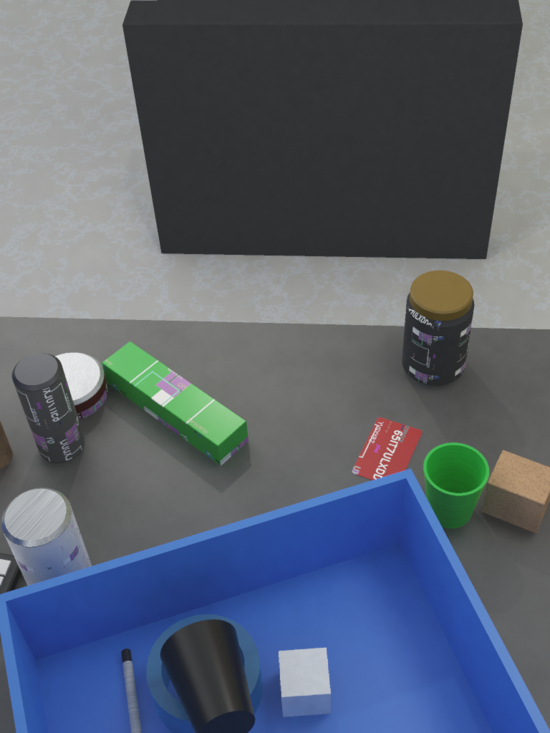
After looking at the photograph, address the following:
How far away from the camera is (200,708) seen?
81.6cm

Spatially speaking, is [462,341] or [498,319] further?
[498,319]

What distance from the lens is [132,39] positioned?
2.21 meters

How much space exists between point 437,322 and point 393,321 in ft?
4.58

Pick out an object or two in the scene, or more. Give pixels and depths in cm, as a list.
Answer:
- box (518, 491): 100.5 cm

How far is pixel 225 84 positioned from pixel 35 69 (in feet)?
4.32

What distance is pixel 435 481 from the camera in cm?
104.9

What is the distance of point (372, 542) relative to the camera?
3.311 ft

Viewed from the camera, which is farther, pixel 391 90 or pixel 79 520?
pixel 391 90

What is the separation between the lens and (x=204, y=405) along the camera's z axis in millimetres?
1120

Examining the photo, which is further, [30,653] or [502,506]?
[502,506]

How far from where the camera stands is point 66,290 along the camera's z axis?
260.9 cm

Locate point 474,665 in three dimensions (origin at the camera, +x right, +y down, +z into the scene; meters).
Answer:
(0.180, 0.270, 0.892)

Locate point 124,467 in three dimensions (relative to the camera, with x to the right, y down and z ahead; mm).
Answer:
(-169, 113, 1114)

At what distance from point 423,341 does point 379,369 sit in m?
0.09

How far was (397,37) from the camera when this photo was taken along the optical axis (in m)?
2.16

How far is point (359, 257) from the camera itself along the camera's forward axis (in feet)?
8.68

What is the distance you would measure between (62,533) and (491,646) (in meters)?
0.40
